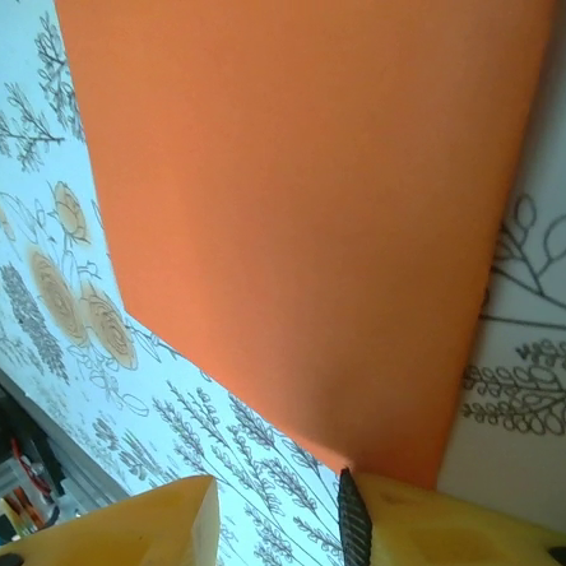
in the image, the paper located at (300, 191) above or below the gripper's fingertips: Above.
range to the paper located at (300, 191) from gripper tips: 56 mm.
